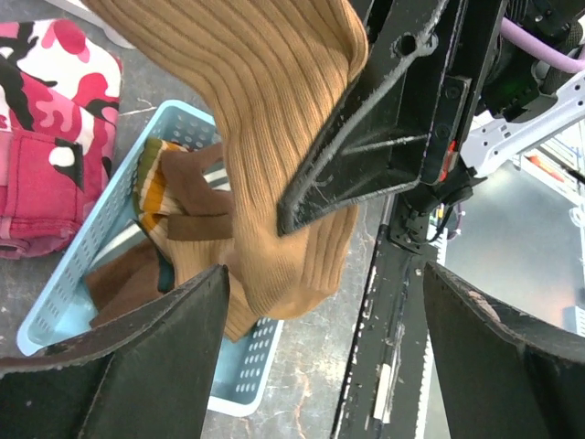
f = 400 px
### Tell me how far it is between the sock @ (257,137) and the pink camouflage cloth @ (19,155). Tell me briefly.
Just about 377 millimeters.

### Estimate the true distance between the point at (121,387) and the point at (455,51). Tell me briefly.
168 millimeters

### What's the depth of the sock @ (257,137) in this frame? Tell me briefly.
The sock @ (257,137) sits about 149 millimeters away.

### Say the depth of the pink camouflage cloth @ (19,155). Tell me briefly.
The depth is 420 millimeters.

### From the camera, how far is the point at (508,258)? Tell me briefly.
That's 717 millimeters.

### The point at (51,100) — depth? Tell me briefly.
Maybe 464 millimeters.

